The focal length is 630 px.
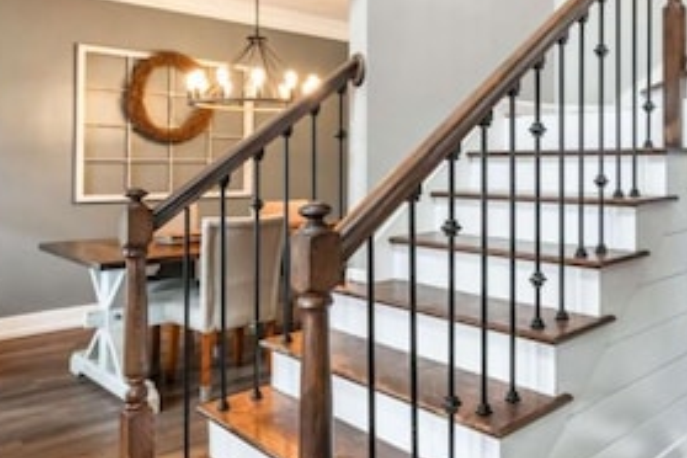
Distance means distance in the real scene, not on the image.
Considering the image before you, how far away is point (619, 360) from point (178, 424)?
6.82 ft

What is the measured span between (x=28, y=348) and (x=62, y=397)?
112 centimetres

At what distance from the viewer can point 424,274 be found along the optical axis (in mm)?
2495

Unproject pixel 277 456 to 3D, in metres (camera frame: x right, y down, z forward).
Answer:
(-0.15, 0.63, 1.94)

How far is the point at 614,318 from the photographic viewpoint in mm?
1773

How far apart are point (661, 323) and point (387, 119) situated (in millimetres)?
1366

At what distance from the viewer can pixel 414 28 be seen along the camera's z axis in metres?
2.73

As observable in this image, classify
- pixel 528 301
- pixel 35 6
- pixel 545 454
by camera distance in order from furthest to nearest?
pixel 35 6, pixel 528 301, pixel 545 454

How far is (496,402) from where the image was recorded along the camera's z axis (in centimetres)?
169

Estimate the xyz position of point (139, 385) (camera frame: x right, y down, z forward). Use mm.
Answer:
(-558, 453, 2173)

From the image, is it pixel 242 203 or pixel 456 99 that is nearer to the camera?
pixel 456 99

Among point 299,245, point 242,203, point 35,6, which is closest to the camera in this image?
point 299,245

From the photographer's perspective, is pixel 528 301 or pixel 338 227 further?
pixel 528 301

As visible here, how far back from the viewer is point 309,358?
1.32 metres

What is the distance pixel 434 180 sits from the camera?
286 cm

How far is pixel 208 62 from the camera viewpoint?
5.66m

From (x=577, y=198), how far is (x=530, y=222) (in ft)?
0.93

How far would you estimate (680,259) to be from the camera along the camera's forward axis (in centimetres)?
202

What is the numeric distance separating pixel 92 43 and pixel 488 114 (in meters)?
4.29

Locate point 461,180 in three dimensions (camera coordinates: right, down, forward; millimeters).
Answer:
(567, -226, 2890)

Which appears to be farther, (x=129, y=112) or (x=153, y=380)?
(x=129, y=112)

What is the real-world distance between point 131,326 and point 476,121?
1245 mm

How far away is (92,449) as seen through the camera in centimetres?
305
